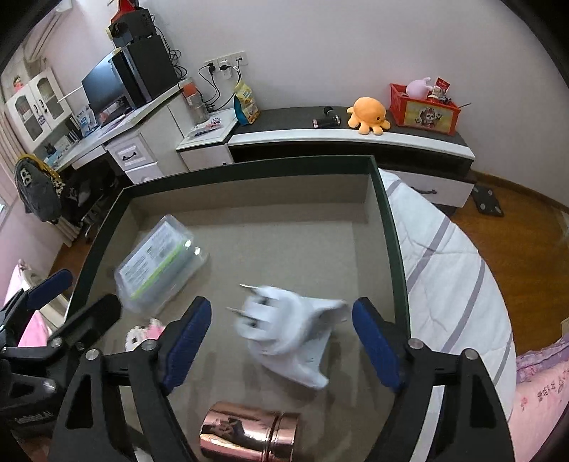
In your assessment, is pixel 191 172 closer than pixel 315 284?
No

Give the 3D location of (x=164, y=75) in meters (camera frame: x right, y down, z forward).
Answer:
(-0.615, -0.893, 0.780)

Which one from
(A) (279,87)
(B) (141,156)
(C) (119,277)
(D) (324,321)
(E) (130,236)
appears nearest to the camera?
(D) (324,321)

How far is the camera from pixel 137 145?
781mm

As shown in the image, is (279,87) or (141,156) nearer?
(141,156)

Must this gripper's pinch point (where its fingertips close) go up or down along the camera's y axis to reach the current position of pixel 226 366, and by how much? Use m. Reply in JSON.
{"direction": "down", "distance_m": 0.055}

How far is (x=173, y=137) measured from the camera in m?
0.951

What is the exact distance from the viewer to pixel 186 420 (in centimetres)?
11.8

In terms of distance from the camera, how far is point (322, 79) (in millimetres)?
875

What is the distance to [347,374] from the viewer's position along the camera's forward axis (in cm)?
12.5

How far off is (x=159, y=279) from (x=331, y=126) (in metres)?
0.936

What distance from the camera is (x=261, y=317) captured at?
9.8 centimetres

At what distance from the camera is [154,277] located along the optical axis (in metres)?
0.159

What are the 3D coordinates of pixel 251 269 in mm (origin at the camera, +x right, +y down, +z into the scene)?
(-25, 22, 185)

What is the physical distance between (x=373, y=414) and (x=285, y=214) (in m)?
0.186

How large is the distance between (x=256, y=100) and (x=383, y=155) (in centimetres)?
76.0

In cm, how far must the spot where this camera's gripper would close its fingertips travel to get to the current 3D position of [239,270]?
6.9

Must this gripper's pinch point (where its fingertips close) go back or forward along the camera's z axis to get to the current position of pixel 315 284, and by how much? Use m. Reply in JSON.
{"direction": "forward", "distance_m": 0.038}

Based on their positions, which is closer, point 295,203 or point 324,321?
point 324,321

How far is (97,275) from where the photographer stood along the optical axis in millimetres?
176

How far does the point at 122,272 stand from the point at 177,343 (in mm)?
148

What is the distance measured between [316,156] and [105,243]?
9.39 inches

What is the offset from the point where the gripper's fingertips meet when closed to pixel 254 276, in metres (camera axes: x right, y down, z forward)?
(-0.023, -0.009, 0.052)

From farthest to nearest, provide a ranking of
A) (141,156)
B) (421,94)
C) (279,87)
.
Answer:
(279,87) → (141,156) → (421,94)

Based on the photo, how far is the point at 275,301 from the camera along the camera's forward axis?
102 mm

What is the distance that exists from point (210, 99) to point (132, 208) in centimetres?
117.8

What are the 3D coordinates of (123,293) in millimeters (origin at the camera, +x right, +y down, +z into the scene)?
(-141, 45, 158)
